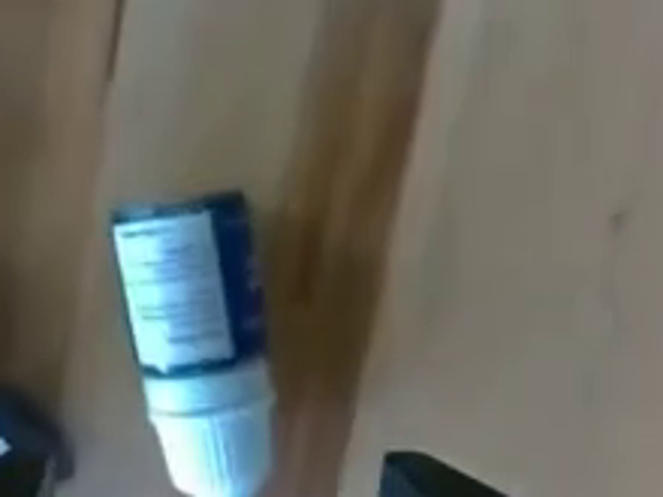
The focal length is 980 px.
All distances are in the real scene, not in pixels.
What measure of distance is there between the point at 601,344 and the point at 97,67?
0.271ft

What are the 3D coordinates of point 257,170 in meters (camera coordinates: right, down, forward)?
(-0.011, -0.011, 0.143)

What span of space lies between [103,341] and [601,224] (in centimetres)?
7.3

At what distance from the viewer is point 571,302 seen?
0.15 meters

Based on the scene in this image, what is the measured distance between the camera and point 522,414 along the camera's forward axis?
0.487ft

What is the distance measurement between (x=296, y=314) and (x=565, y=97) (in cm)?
4.8

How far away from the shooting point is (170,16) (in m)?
0.14

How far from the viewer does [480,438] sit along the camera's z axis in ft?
0.49

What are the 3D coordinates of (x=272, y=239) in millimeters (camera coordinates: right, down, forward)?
(-9, -1, 144)

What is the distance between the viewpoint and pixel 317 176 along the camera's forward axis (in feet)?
0.47

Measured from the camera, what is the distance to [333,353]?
0.15 m

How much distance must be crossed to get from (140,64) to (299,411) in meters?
0.06

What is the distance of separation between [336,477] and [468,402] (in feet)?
0.07

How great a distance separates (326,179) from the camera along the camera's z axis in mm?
144

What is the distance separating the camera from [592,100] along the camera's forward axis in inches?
5.75

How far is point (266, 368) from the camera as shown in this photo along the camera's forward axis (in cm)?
13.3

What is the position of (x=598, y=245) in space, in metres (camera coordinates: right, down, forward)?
(0.037, 0.000, 0.148)
